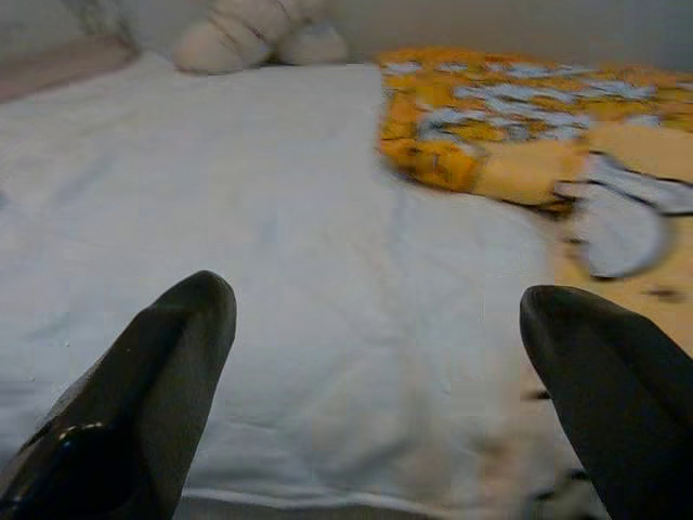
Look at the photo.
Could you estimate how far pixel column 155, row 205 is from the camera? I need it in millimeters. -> I'd estimate 475 mm.
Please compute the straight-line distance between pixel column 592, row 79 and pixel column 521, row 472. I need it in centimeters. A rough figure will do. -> 100 cm
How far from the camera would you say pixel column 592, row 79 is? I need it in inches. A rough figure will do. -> Pixel column 592, row 79 sits about 39 in away.
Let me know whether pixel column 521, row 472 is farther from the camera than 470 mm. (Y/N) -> N
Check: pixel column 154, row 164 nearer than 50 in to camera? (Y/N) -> Y
